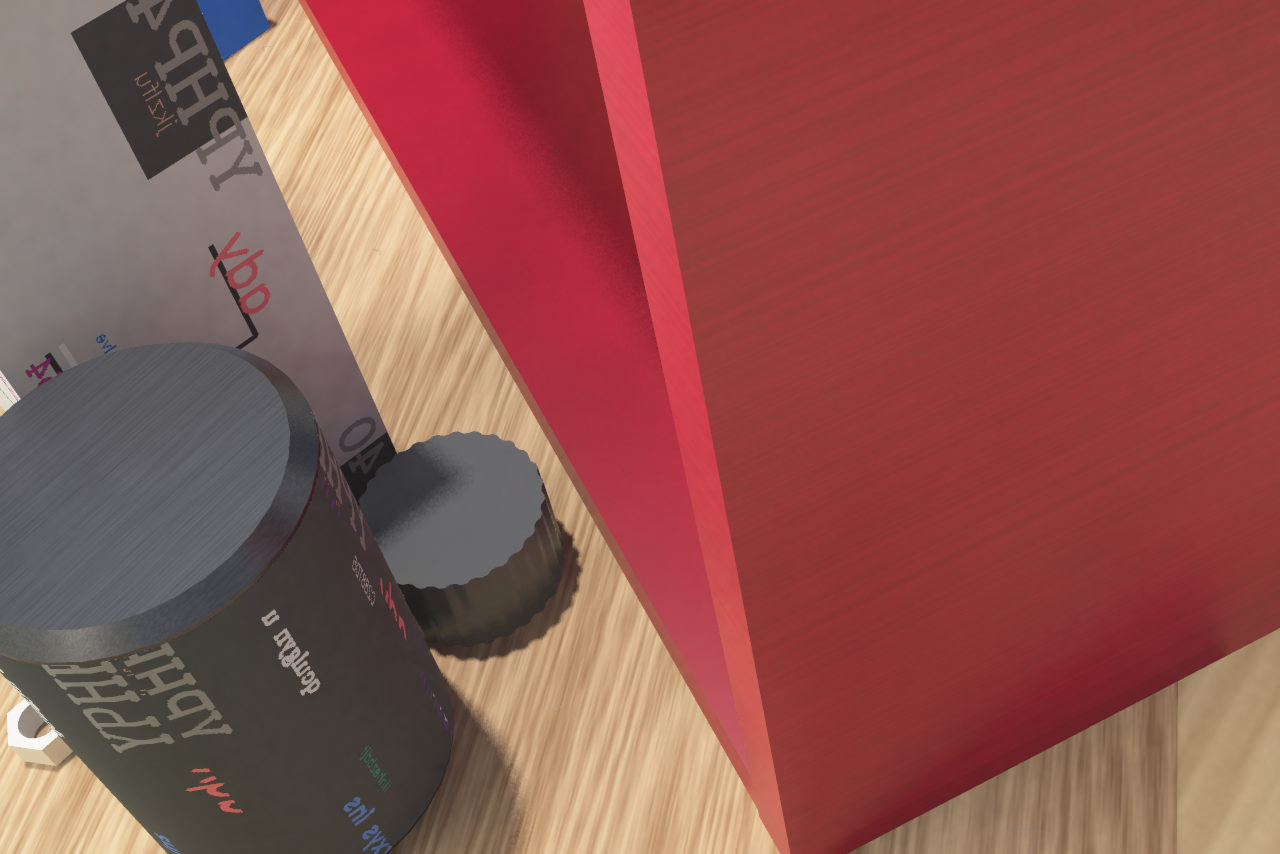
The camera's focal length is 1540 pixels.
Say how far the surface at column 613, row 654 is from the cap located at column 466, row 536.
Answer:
1.8 inches.
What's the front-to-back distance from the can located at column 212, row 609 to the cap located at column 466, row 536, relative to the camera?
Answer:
4.1 inches.
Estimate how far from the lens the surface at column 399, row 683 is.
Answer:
12.8 inches.
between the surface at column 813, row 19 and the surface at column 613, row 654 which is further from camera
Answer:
The surface at column 613, row 654.
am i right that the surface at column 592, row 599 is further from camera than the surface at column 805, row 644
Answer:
Yep.
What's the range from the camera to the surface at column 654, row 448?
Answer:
15.3 inches.
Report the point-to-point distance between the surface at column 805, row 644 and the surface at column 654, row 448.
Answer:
5.2 inches.
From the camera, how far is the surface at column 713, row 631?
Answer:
13.8 inches.
